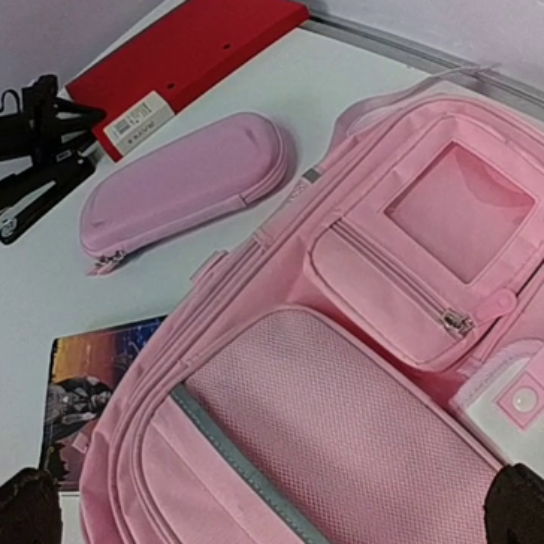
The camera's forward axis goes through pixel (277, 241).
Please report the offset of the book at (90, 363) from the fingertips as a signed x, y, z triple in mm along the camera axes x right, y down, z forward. (-166, 56, 329)
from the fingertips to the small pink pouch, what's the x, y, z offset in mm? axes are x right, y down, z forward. (-52, -121, 377)
